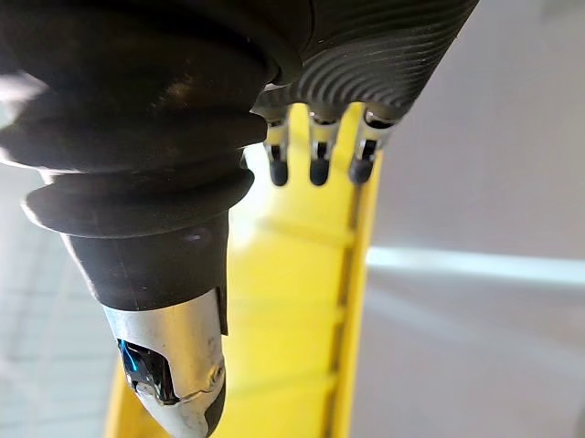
From the camera, how far is point (427, 18)? Reply in plain English. -> Depth: 0.067 m.
I'd like the distance from the camera to point (213, 192). Reply in plain English. -> Maybe 0.061 m.
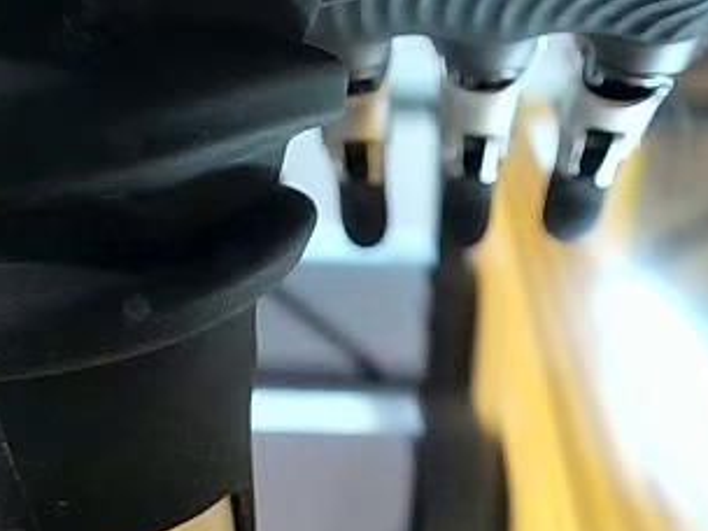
From the camera, how far is point (117, 525)? Reply in plain English. -> Depth: 0.068 m.
I'd like the distance from the camera to point (103, 373). Reply in plain English. -> Maybe 0.061 m.
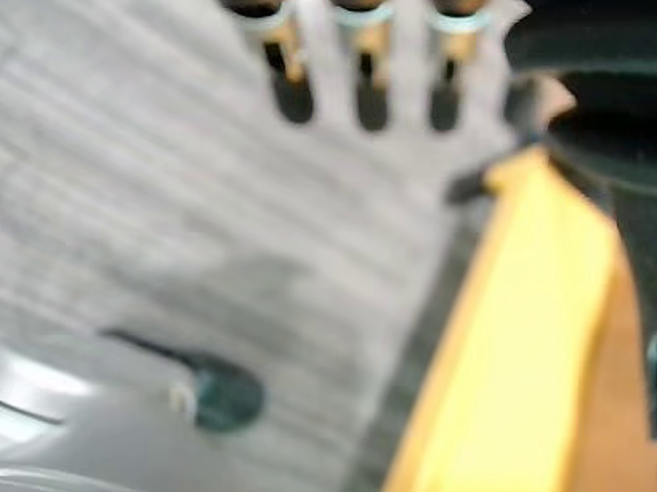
From the camera, how far is point (154, 443)? Reply in plain English. -> Depth: 0.154 m.
I'd like the distance from the camera to point (84, 117). Reply in plain English. -> Maybe 0.534 m.
